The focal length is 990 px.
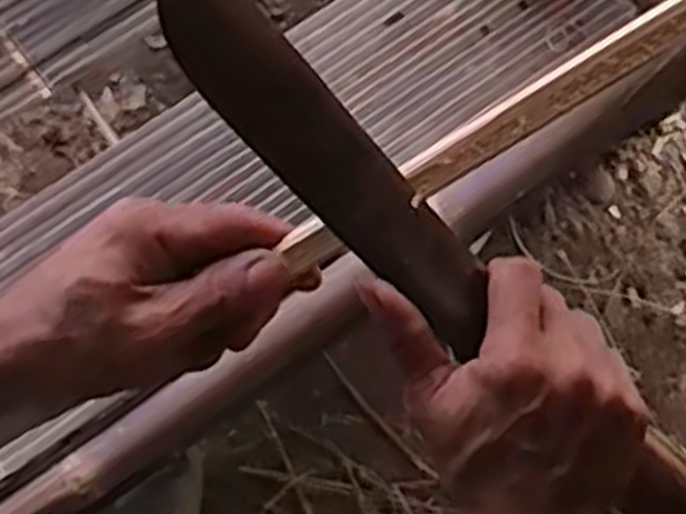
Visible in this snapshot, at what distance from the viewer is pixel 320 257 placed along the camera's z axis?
1.346 feet

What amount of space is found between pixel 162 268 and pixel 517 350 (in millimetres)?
143

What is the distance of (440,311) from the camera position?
1.353 feet

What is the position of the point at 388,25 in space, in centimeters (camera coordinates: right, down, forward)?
(5.5, -28.0, 119.4)

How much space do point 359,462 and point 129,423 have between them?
39.0 centimetres

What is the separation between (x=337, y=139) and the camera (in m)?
0.388

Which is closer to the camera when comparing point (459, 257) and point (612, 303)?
point (459, 257)

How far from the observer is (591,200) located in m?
1.454

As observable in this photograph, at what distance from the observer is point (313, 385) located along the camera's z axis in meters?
1.431

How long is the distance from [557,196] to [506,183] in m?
0.344

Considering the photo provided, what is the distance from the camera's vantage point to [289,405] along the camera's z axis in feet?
4.716

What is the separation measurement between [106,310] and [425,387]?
133 mm

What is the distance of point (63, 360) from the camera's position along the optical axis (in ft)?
1.269

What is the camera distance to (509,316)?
399 mm

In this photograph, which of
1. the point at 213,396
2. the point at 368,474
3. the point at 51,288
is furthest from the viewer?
the point at 368,474

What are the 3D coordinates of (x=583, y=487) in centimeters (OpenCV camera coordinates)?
(9.9, 9.5, 40.1)

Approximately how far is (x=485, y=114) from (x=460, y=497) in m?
0.821

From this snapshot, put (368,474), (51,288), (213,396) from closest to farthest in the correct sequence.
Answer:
1. (51,288)
2. (213,396)
3. (368,474)

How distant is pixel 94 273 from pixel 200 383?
761mm

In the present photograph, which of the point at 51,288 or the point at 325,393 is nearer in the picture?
the point at 51,288

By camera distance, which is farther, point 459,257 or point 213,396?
point 213,396

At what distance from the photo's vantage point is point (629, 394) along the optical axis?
1.324 ft

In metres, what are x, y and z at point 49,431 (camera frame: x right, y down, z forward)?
(-0.316, 0.189, 1.095)
